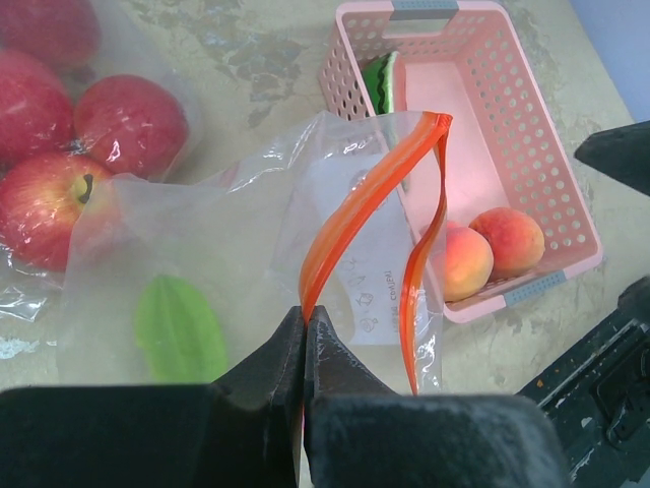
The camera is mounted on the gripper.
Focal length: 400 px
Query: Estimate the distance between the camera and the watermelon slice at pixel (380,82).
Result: 365mm
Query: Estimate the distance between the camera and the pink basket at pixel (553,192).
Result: 411mm
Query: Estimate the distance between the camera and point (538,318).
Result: 451mm
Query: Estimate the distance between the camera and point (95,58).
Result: 342mm
